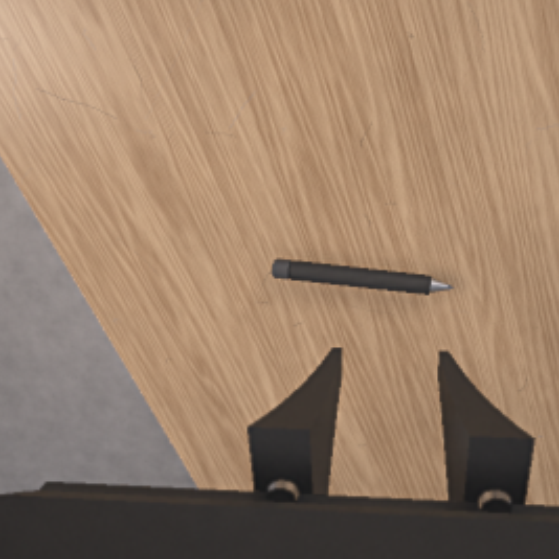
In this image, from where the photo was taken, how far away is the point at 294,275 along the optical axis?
211 millimetres

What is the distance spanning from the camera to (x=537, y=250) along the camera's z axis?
0.619ft

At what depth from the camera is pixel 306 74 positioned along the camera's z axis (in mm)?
176

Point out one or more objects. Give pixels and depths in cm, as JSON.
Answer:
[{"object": "pen", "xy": [356, 277], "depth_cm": 20.5}]

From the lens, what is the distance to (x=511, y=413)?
9.19 inches

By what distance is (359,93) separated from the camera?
0.573 feet

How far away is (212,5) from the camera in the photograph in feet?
0.565
